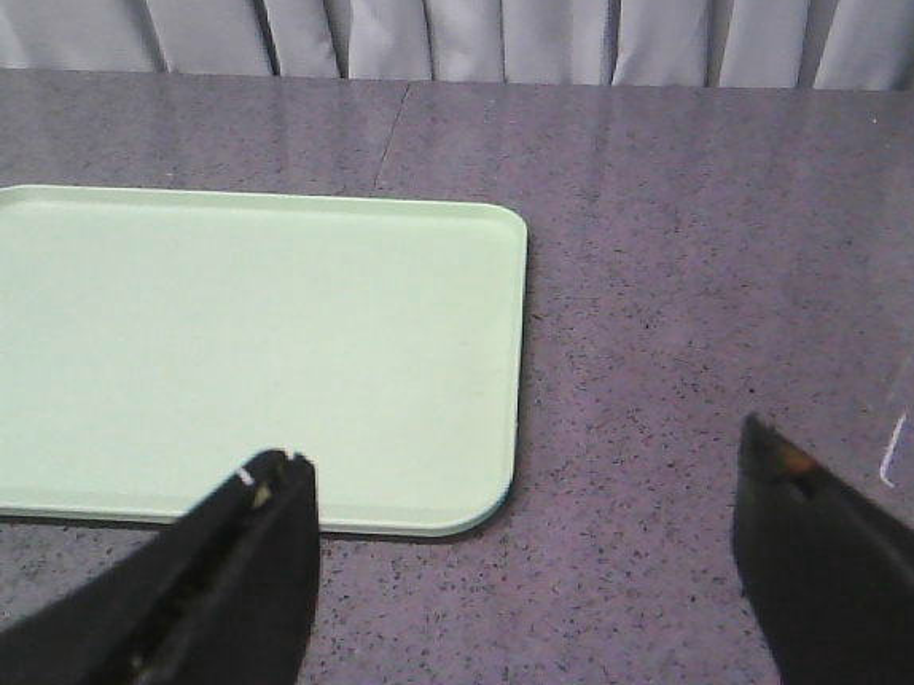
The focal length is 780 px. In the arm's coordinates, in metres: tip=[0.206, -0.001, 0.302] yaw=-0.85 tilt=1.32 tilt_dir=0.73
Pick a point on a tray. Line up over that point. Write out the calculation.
Tray: at (188, 330)
Where the gripper would land: below the picture
Offset right in the picture ≈ -0.186 m
Offset up in the picture ≈ 0.267 m
Picture right, in the arm's axes = (cos(yaw), sin(yaw)) = (cos(-0.85), sin(-0.85)) = (0.660, -0.751)
Picture up, in the arm's axes = (-sin(yaw), cos(yaw)) = (0.751, 0.660)
Move = offset right × picture right + offset up × picture up = -0.186 × (0.660, -0.751) + 0.267 × (0.751, 0.660) = (0.078, 0.316) m
Target = tip + move = (0.206, -0.001) + (0.078, 0.316) = (0.284, 0.315) m
Length of the move = √(0.078² + 0.316²) = 0.325 m
Already lined up (within 0.02 m)? 0.325 ≥ 0.02, so no
